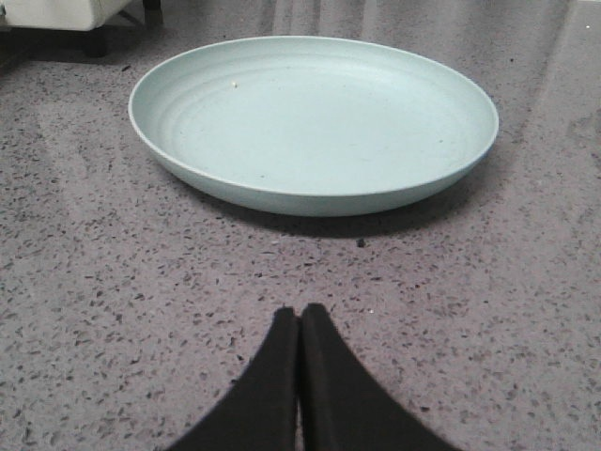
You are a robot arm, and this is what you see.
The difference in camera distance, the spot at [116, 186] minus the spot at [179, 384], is 84 mm.
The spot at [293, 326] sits 100 mm from the camera.
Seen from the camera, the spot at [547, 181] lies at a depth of 248 mm.
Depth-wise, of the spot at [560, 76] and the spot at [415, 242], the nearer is the spot at [415, 242].
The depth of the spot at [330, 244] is 202 mm.
